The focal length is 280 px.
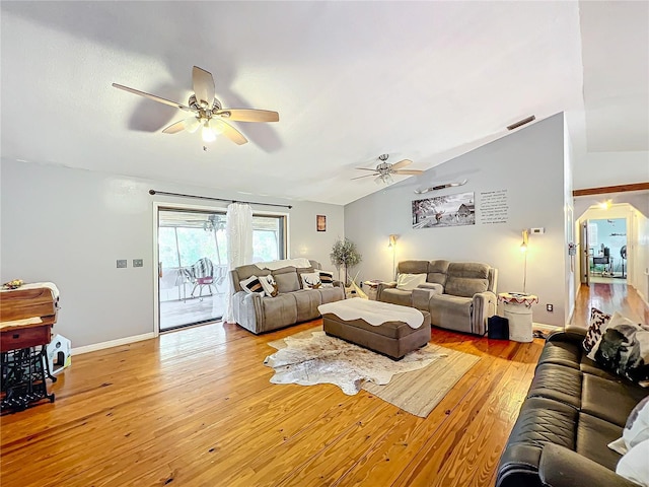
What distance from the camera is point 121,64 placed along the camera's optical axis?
85.5 inches

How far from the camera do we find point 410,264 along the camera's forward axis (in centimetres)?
552

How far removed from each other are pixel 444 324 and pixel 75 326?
5116mm

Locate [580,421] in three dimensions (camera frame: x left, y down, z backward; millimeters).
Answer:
(-1319, 917, -1422)

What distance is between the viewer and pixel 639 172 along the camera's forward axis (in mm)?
5297

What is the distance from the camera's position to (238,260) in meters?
5.16

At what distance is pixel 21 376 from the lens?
8.32ft

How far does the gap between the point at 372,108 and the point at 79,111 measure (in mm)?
2986

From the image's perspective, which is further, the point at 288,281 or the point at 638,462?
the point at 288,281

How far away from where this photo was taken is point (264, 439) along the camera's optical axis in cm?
198

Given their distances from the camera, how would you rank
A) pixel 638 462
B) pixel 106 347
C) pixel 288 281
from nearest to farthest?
1. pixel 638 462
2. pixel 106 347
3. pixel 288 281

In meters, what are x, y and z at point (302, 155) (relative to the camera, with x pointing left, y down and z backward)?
(0.33, -1.34, -4.22)

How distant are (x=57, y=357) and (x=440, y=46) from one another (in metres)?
5.09

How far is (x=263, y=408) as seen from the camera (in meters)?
2.35

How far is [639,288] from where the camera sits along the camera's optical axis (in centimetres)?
705

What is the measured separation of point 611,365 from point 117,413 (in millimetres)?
3805

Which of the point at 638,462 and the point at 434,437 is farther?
the point at 434,437

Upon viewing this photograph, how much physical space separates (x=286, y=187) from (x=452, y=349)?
12.8 feet

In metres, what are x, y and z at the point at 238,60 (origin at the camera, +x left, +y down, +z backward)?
(0.71, -1.51, -2.28)

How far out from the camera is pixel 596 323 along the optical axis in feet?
7.37

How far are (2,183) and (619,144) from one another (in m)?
9.02

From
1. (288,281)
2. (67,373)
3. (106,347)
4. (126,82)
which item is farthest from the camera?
(288,281)

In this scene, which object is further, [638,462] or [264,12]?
[264,12]
